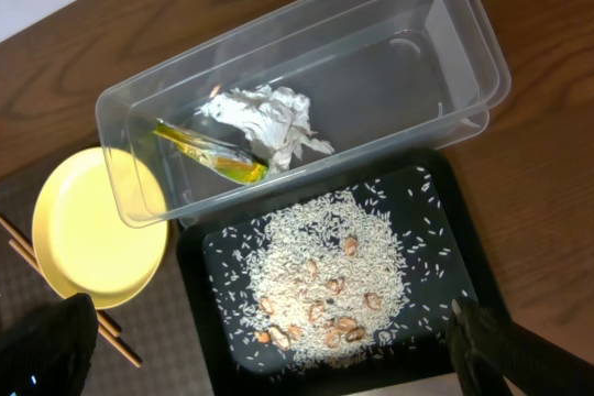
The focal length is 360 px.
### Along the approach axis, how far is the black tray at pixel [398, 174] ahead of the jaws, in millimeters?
about 254 mm

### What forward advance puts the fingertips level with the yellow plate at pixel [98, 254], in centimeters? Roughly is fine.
about 29 cm

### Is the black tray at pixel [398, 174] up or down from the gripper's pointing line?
down

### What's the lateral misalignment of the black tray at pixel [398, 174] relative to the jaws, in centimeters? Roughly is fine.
right by 13 cm

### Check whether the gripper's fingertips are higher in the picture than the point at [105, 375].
yes

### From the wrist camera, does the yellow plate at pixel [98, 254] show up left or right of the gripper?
left

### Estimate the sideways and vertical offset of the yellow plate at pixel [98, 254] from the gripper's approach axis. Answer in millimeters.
left by 205 mm / down by 170 mm

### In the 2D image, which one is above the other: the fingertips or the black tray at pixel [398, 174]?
the black tray at pixel [398, 174]

